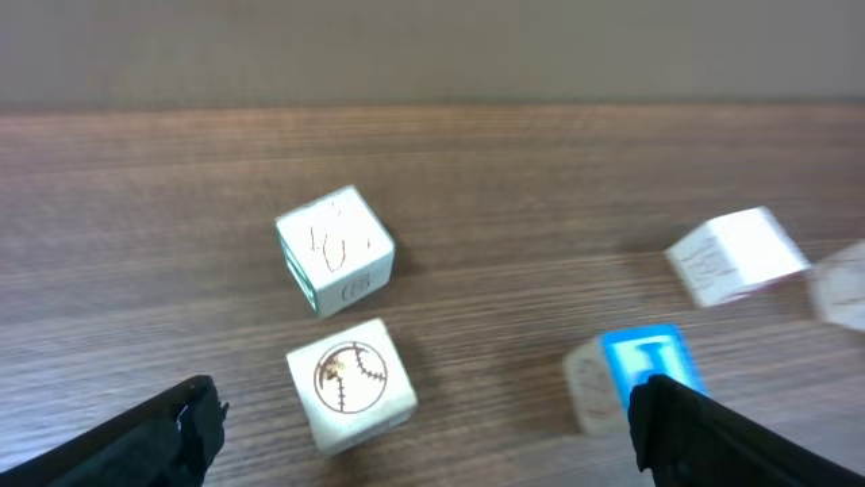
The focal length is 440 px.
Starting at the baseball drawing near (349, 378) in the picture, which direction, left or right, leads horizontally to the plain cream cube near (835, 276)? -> right
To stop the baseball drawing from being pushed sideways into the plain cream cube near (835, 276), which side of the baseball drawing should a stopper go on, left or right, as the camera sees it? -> right
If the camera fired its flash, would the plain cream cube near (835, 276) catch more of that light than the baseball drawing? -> no
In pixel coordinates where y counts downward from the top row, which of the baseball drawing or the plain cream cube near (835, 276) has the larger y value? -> the baseball drawing
